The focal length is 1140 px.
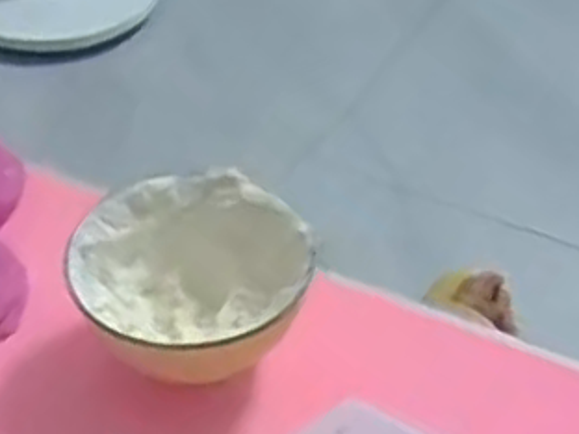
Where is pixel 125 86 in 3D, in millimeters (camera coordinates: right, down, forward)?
(-234, -187, 1613)

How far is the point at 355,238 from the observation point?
141.6 cm

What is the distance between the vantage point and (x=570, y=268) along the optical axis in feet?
4.36

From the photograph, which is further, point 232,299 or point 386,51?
point 386,51

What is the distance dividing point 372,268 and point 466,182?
379 millimetres

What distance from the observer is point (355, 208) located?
140.1 centimetres

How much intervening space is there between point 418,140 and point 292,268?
1.22 metres

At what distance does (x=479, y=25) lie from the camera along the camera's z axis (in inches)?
66.81

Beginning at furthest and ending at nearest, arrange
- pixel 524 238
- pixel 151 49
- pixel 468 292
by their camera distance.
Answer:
pixel 151 49
pixel 524 238
pixel 468 292

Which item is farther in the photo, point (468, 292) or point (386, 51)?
point (386, 51)

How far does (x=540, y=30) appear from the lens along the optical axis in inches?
68.21

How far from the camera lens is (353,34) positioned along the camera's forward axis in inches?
68.40

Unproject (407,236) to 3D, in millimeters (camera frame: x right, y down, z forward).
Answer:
(143, 24, 1409)

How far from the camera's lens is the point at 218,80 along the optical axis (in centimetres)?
155.6

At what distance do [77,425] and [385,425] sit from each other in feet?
0.47

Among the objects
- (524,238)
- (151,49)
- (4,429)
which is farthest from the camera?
(151,49)

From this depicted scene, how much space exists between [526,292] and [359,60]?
20.29 inches

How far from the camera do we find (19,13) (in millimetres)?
1573

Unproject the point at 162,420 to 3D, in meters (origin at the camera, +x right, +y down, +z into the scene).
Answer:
(-0.059, 0.095, 0.527)

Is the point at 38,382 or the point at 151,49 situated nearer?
the point at 38,382

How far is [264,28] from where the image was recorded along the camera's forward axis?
1.55 m

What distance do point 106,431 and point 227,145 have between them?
43.37 inches

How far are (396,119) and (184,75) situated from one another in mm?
354
